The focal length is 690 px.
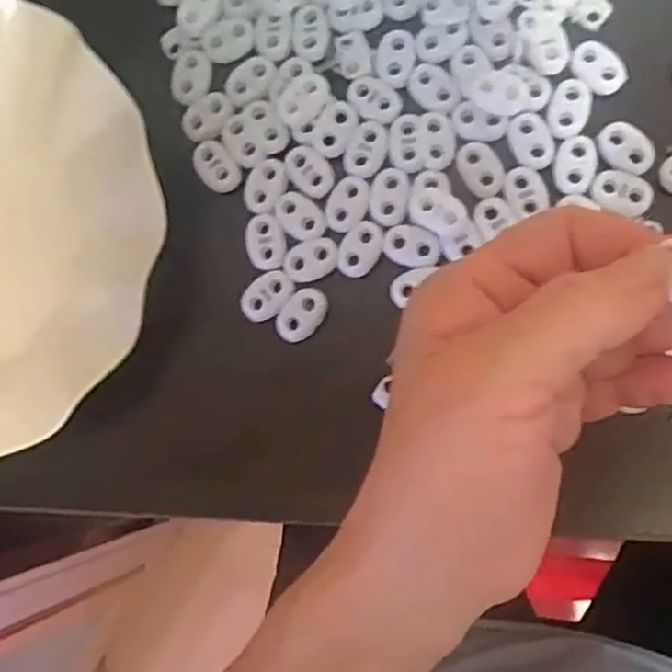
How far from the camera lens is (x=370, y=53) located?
0.28 m

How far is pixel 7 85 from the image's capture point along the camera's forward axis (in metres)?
0.31

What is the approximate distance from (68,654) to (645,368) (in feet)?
2.94

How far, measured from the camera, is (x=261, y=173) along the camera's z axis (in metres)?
0.29

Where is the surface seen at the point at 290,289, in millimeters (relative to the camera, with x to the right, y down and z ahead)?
(-18, -18, 279)

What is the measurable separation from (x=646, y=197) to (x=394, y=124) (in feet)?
0.33

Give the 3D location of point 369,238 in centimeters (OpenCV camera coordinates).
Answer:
(1.4, -3.8, 27.5)

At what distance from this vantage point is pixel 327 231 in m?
0.28

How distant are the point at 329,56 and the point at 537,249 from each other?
149 millimetres

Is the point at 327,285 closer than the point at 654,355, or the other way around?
the point at 654,355

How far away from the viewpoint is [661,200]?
0.26 m

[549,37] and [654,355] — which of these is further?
[549,37]

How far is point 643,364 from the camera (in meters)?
0.20

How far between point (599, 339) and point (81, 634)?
92.4 centimetres

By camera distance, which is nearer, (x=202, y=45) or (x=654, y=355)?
(x=654, y=355)

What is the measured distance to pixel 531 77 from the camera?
26.7 cm

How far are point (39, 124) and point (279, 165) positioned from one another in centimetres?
10.2

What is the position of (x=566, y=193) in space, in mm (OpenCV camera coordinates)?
(89, -55, 262)

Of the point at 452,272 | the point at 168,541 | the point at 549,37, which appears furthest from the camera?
the point at 168,541

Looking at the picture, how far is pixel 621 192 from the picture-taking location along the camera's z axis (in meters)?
0.26

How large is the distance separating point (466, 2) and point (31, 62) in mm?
175

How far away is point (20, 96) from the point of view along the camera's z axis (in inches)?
12.00

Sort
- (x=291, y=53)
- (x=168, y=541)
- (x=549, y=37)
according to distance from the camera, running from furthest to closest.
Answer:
(x=168, y=541) → (x=291, y=53) → (x=549, y=37)
